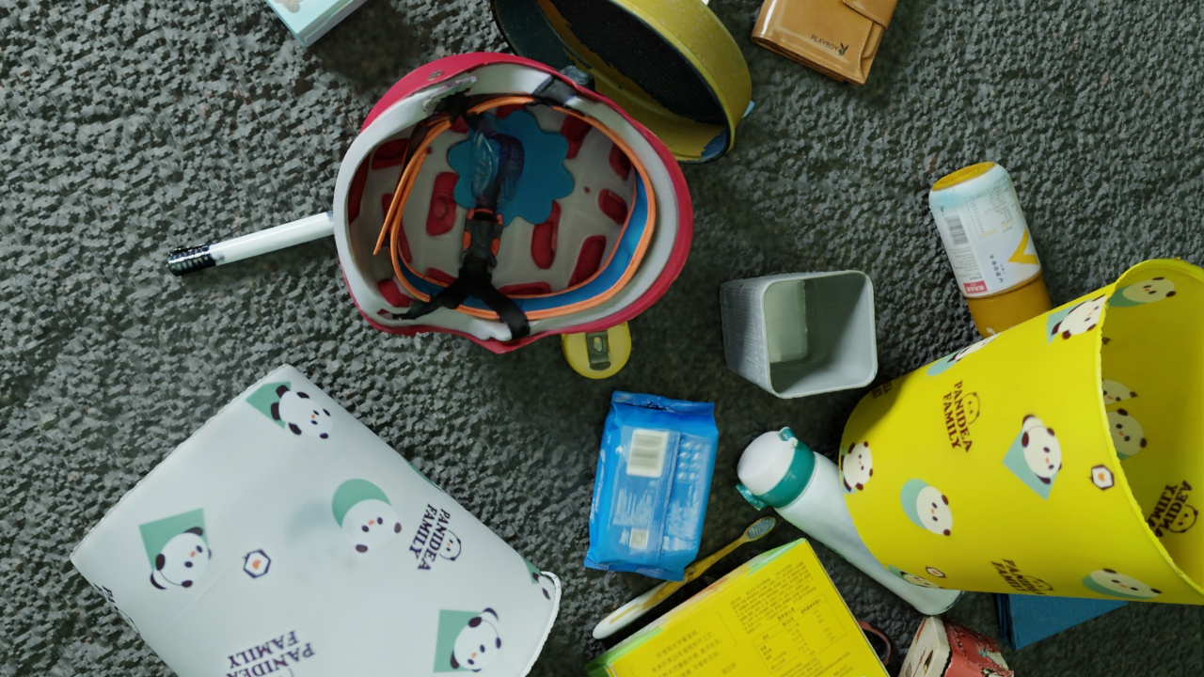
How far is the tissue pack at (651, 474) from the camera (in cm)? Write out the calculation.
Opposite edges: (664, 397), (635, 573)
Real size across the view ≈ 15.0 cm
Size in pixels = √((664 − 635)² + (573 − 397)²) = 178 px
Focal length ≈ 860 px
Depth = focal length × real size / size in pixels = 860 × 15.0 / 178 = 72.5 cm
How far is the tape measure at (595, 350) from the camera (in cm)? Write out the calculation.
Opposite edges: (564, 357), (632, 345)
Real size across the view ≈ 5.6 cm
Size in pixels = √((632 − 564)² + (357 − 345)²) = 69 px
Depth = focal length × real size / size in pixels = 860 × 5.6 / 69 = 69.8 cm
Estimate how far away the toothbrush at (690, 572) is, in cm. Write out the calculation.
Opposite edges: (592, 636), (775, 519)
Real size across the view ≈ 19.1 cm
Size in pixels = √((775 − 592)² + (636 − 519)²) = 217 px
Depth = focal length × real size / size in pixels = 860 × 19.1 / 217 = 75.7 cm
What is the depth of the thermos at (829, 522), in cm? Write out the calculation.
Opposite edges: (746, 447), (950, 607)
Real size across the view ≈ 22.9 cm
Size in pixels = √((950 − 746)² + (607 − 447)²) = 259 px
Depth = focal length × real size / size in pixels = 860 × 22.9 / 259 = 76.0 cm
